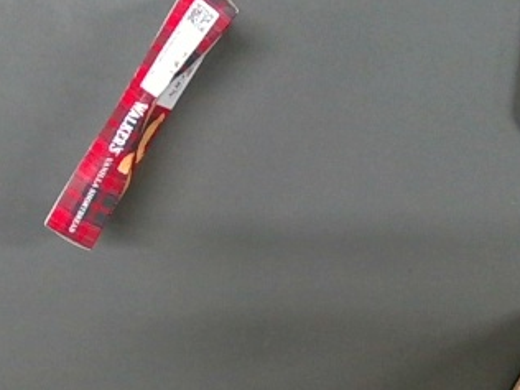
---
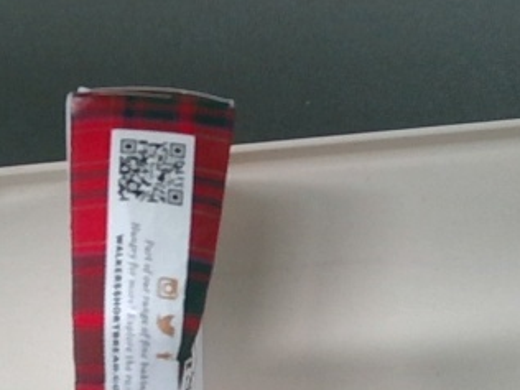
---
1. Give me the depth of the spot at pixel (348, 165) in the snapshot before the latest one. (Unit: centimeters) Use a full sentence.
The spot at pixel (348, 165) in the snapshot before the latest one appears at a camera distance of 59.9 centimeters.
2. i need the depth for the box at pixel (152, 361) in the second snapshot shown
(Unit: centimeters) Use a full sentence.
The depth at the box at pixel (152, 361) in the second snapshot shown is 14.0 centimeters.
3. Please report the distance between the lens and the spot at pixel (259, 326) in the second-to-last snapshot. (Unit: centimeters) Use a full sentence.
The depth of the spot at pixel (259, 326) in the second-to-last snapshot is 61.8 centimeters.
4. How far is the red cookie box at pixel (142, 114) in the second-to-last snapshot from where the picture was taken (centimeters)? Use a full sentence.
The distance from the camera to the red cookie box at pixel (142, 114) in the second-to-last snapshot is 45.8 centimeters.
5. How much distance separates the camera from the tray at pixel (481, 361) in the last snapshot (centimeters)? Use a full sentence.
The depth at the tray at pixel (481, 361) in the last snapshot is 25.9 centimeters.
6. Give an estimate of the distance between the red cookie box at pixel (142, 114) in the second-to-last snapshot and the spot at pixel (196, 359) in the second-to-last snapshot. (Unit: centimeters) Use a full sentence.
The actual distance between the red cookie box at pixel (142, 114) in the second-to-last snapshot and the spot at pixel (196, 359) in the second-to-last snapshot is close to 27.1 centimeters.
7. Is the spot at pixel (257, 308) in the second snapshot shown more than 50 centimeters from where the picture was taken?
no
